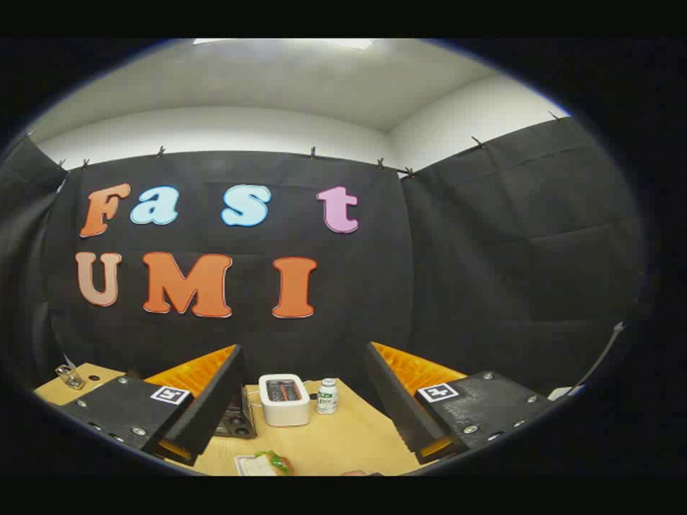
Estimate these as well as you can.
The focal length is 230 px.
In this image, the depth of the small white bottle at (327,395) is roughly 54 centimeters.
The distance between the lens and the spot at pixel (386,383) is 11 centimeters.
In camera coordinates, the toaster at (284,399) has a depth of 49 centimeters.
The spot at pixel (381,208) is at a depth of 113 centimeters.
